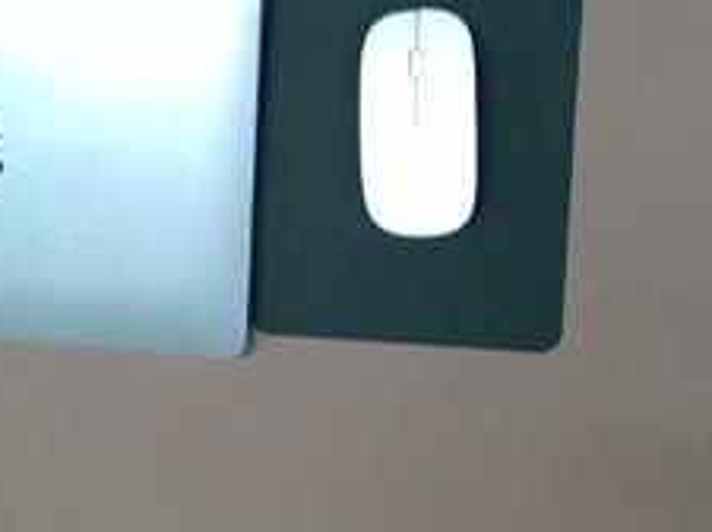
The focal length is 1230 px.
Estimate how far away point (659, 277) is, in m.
0.62
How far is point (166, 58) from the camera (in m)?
0.63
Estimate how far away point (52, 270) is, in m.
0.66
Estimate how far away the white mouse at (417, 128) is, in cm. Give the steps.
Actual size ≈ 11.2 cm
Edges: (417, 11), (417, 235)
Size in the image = 235 - 11 = 224 px
Depth = focal length * actual size / size in the image = 1230 * 11.2 / 224 = 61.5 cm
